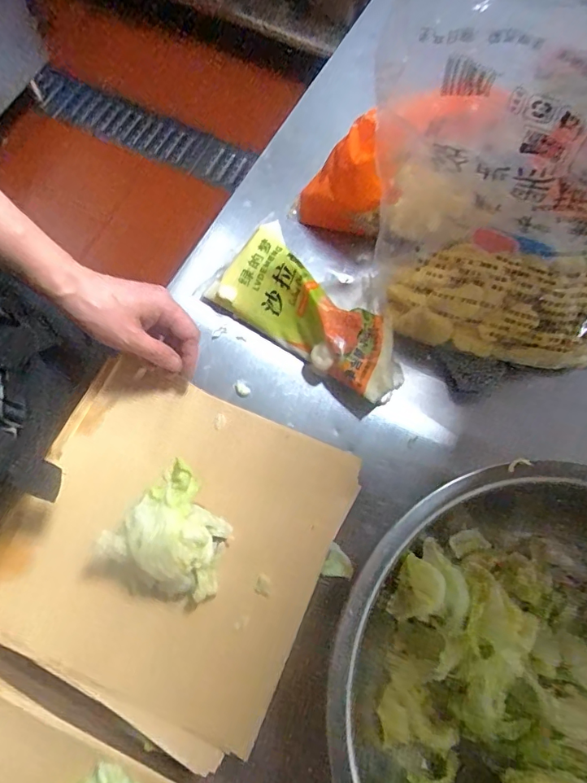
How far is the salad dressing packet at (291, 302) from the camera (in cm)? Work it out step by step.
Edge pixels: (235, 256), (397, 389)
True size: about 24.6 cm
Size in the image = sqrt((397 - 235)^2 + (389 - 256)^2) = 210 px
Focal length: about 480 px
Distance from the camera = focal length * true size / size in the image = 480 * 24.6 / 210 = 56.2 cm
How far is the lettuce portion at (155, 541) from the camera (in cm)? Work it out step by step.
Edge pixels: (94, 564), (190, 469)
True size: about 12.9 cm
Size in the image = sqrt((190 - 94)^2 + (564 - 469)^2) = 135 px
Distance from the camera = focal length * true size / size in the image = 480 * 12.9 / 135 = 45.9 cm
